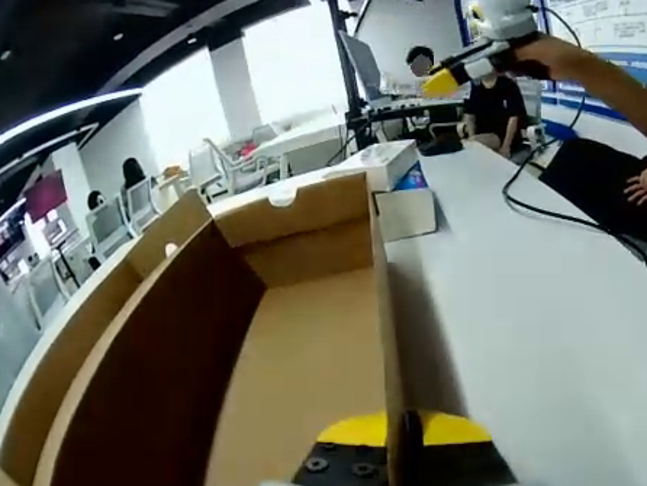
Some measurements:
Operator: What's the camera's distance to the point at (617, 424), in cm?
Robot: 8.1
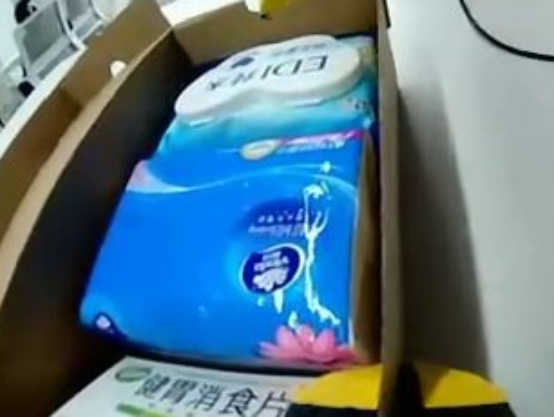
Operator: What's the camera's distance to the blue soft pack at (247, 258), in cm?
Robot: 14.0
